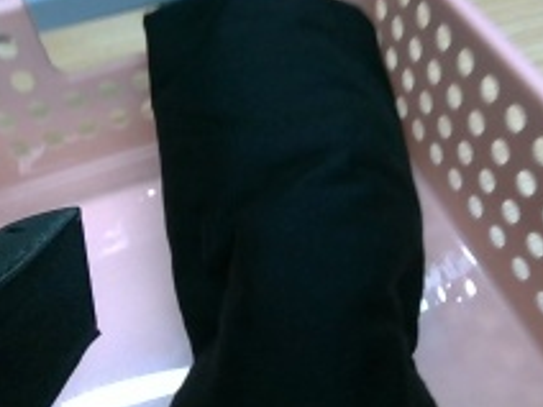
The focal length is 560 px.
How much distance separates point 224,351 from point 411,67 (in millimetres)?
145

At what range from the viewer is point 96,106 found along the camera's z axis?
24.7cm

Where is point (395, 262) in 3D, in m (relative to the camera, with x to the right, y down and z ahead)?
(0.036, 0.017, 0.159)

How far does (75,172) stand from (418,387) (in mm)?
186

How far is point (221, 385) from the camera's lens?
139 mm

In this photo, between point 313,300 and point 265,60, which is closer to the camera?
point 313,300

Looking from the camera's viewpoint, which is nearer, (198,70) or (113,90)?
(198,70)

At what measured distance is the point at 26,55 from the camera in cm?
22.1

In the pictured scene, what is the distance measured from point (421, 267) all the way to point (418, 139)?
0.072 m

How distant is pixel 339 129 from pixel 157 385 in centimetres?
11.3

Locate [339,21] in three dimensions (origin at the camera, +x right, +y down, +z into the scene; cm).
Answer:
(2.7, -7.2, 22.3)

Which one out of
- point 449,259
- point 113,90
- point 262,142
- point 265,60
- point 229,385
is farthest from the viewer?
point 113,90

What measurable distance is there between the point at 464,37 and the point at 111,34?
20.9cm

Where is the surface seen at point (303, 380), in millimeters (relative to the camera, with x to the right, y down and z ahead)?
(8, 42, 131)

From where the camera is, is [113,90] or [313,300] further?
[113,90]

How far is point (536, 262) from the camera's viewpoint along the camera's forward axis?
185mm

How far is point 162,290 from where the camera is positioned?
22.5 centimetres

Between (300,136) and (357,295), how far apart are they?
56 millimetres

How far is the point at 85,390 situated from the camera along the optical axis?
0.203 metres

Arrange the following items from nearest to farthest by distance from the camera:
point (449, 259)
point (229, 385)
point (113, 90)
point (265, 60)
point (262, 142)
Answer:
point (229, 385)
point (262, 142)
point (265, 60)
point (449, 259)
point (113, 90)

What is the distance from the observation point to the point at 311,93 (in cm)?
18.7

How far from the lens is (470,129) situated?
0.664ft

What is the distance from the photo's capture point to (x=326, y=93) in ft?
0.619
